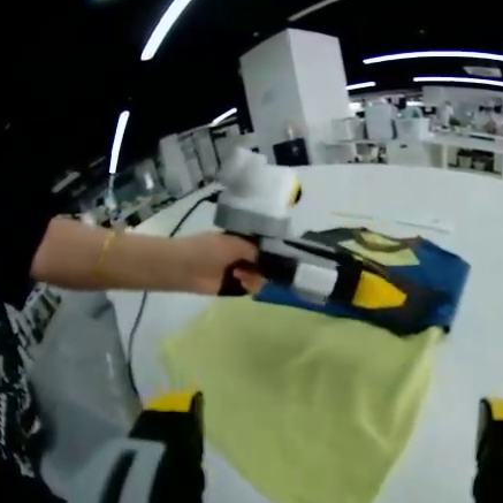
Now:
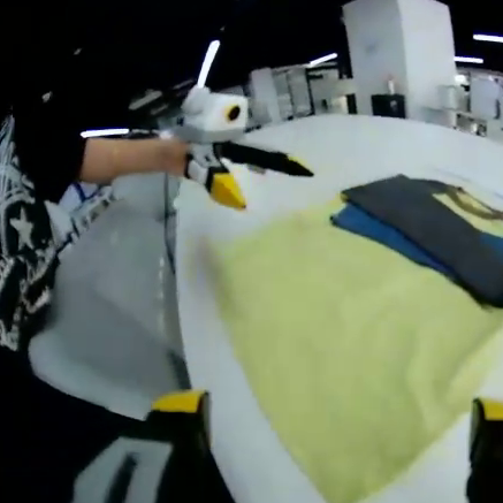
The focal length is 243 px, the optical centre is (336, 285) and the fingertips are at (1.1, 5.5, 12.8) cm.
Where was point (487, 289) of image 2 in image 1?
[403, 320]
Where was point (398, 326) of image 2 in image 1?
[333, 377]
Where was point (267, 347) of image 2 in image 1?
[229, 424]
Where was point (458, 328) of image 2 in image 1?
[385, 363]
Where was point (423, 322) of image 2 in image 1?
[353, 368]
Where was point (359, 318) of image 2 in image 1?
[297, 380]
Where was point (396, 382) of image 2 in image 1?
[344, 426]
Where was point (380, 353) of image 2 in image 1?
[323, 405]
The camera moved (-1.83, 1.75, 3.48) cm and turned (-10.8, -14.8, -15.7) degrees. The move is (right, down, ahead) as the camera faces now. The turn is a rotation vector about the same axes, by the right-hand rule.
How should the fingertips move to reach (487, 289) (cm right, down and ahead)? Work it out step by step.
In image 1: (403, 320)
Lens distortion: too large to triangulate
Estimated depth ≈ 22.2 cm
Right of the camera ≈ 16.0 cm
Down from the camera ≈ 0.4 cm
From the fingertips = (right, down, depth) − fingertips = (16.0, 0.4, 22.2) − (1.1, 5.5, 12.8) = (14.9, -5.1, 9.4) cm
Between the fingers? no
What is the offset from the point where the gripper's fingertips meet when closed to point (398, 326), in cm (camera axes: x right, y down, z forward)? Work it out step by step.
In image 1: (333, 377)
Lens distortion: too large to triangulate
Estimated depth ≈ 21.3 cm
Right of the camera ≈ 5.7 cm
Down from the camera ≈ 3.7 cm
From the fingertips = (right, down, depth) − fingertips = (5.7, 3.7, 21.3) − (1.1, 5.5, 12.8) = (4.6, -1.8, 8.5) cm
Between the fingers? no
